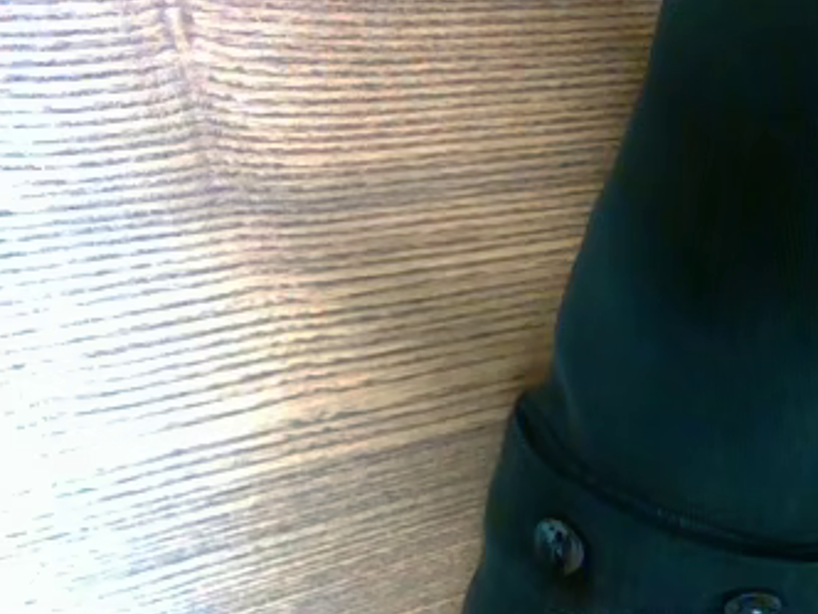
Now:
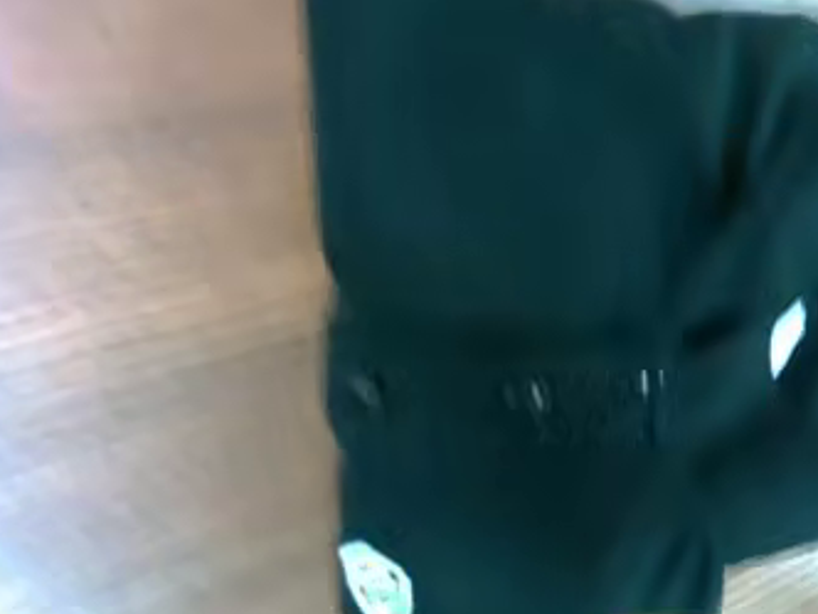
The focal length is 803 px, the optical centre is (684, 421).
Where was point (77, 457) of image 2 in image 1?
[252, 548]
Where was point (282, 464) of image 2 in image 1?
[461, 566]
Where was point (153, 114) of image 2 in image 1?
[398, 171]
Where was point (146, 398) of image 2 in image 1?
[335, 487]
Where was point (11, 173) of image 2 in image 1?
[238, 230]
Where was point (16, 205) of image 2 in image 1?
[237, 266]
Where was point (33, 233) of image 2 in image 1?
[249, 297]
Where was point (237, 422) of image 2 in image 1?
[424, 518]
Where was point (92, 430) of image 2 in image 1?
[272, 519]
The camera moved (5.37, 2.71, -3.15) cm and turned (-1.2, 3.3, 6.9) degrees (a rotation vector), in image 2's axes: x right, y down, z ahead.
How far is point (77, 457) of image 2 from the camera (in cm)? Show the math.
In image 1: (252, 548)
Lens distortion: too large to triangulate
Estimated depth ≈ 20.2 cm
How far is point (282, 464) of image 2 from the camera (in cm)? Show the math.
In image 1: (461, 566)
Lens distortion: small
With the camera's turn undone = (461, 566) rotated by (1.2, -3.3, -6.9) degrees = (430, 580)
Parallax in x = 430 - 282 = 148 px
Pixels from centre = 430 - 684 = -254 px
Depth = (focal length * move right - pixels from centre * move ahead) / parallax = (803 * 5.37 - (-254) * (-3.15)) / 148 = (4312.11 - 800.1) / 148 = 3512.01 / 148 = 23.7 cm
